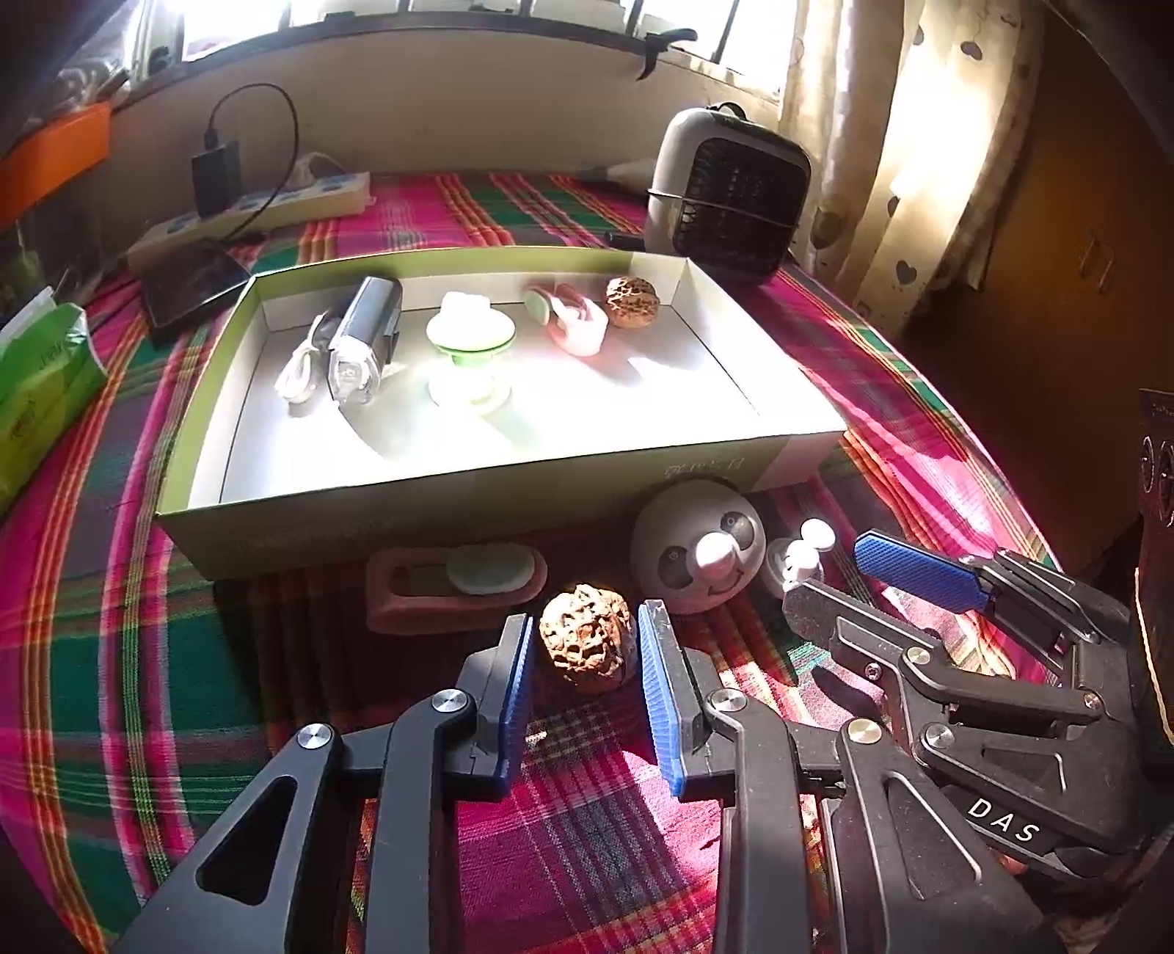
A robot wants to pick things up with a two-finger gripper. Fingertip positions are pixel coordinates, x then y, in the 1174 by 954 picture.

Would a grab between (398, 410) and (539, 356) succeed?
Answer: Yes

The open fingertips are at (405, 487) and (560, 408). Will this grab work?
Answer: No

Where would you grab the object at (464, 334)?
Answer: [[411, 360], [533, 368]]

